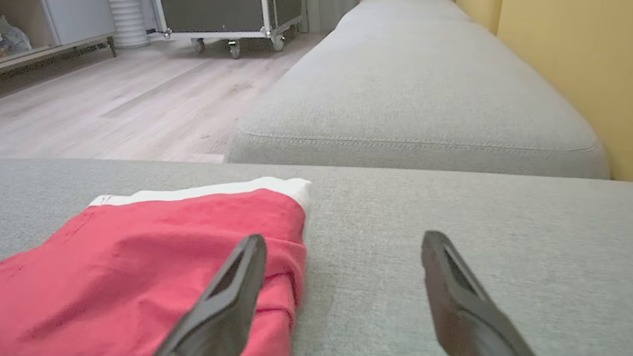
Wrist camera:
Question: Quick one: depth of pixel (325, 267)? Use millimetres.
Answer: 227 mm

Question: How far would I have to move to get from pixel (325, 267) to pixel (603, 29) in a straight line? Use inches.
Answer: 26.0 in

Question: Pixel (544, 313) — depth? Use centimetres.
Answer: 19.0 cm

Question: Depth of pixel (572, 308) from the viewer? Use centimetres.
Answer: 19.2 cm

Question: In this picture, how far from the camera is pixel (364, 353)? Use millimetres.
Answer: 173 mm

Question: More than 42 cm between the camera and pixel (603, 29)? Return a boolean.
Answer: true

